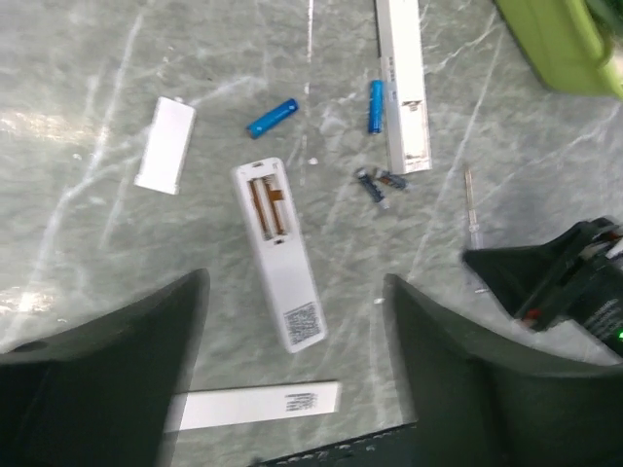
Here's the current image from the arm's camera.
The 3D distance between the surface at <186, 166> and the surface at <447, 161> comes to 25 centimetres.
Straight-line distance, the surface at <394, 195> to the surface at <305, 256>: 11 centimetres.
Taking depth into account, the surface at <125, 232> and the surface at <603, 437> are 26 centimetres apart.
